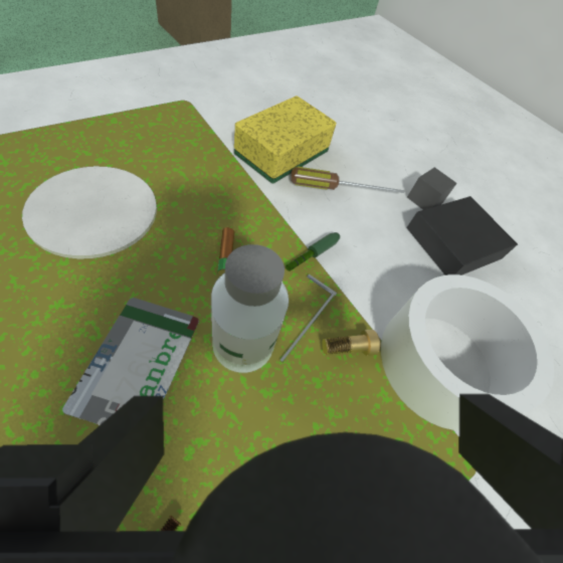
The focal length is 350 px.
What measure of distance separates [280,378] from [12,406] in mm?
165

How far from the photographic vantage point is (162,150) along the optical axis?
0.36 m

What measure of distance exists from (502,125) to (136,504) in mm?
591

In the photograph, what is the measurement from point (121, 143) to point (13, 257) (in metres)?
0.15

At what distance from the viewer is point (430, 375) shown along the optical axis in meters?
0.21

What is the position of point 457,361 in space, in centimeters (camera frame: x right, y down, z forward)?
(13.8, 6.2, 27.6)

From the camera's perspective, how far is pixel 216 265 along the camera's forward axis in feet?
0.95

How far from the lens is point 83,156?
0.34 metres

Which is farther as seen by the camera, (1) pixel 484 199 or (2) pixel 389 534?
(1) pixel 484 199

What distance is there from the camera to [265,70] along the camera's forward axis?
18.64 inches

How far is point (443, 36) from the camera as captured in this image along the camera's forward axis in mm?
575

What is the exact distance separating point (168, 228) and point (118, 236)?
0.04 metres

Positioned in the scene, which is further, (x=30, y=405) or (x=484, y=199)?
(x=484, y=199)

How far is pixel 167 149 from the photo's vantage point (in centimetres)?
35.8

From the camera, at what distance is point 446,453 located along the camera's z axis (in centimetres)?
23.6

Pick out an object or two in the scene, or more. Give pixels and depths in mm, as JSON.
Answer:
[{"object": "bottle", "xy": [248, 308], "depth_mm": 183}, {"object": "plug", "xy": [315, 249], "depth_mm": 302}, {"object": "bolt", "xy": [353, 344], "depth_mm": 253}, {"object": "battery", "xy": [225, 248], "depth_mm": 288}, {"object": "coaster", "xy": [89, 212], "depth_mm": 295}, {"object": "hex key", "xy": [313, 319], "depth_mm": 273}]

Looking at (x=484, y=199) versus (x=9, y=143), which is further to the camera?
(x=484, y=199)

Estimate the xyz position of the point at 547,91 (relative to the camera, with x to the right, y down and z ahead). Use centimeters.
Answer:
(37.5, -26.7, 49.9)
